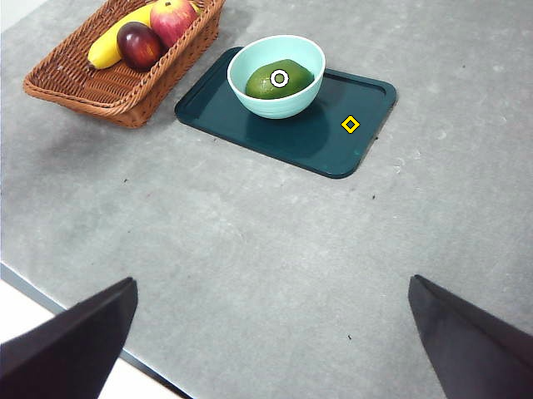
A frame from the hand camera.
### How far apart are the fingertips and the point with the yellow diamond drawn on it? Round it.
38 cm

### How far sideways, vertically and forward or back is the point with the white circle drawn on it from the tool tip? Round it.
Right 1 cm, up 4 cm, forward 38 cm

